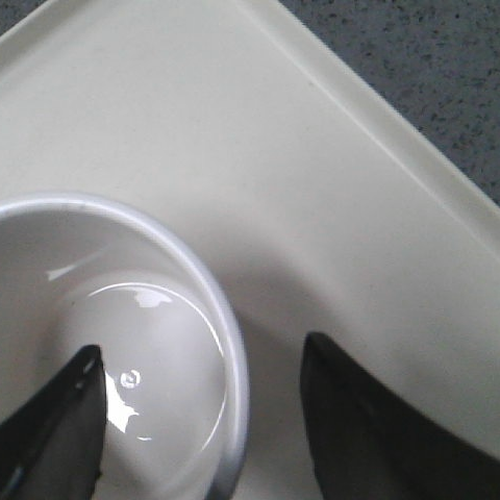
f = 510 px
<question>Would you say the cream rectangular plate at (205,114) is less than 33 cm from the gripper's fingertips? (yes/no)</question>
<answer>yes</answer>
